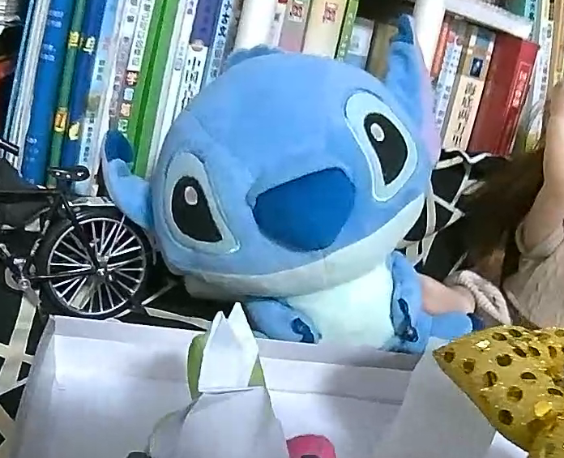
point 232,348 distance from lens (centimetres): 16.1
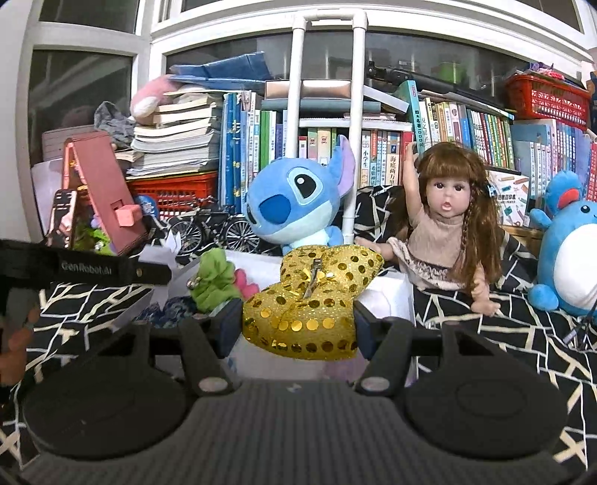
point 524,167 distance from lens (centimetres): 39.0
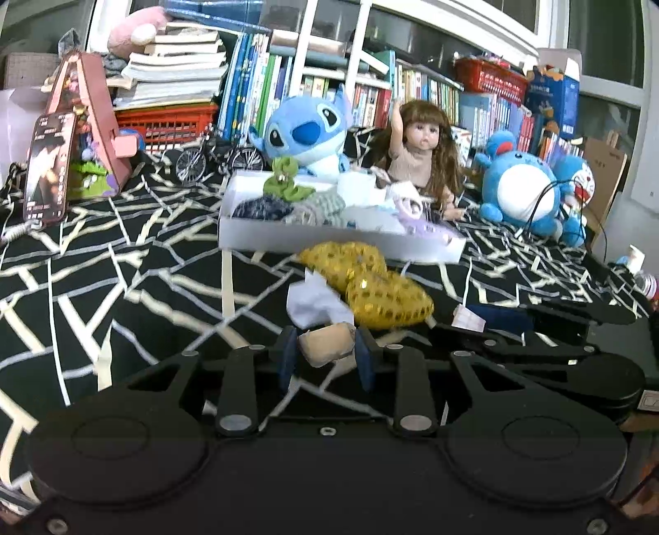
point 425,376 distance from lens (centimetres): 7.9
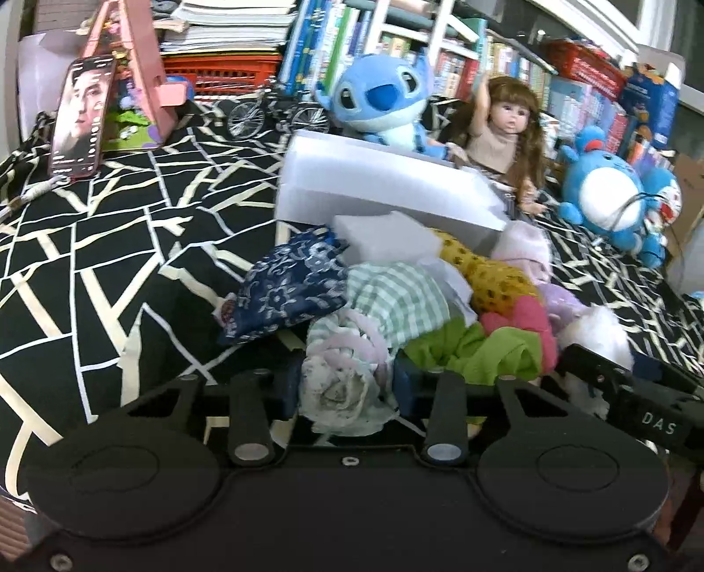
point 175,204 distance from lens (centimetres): 27.3
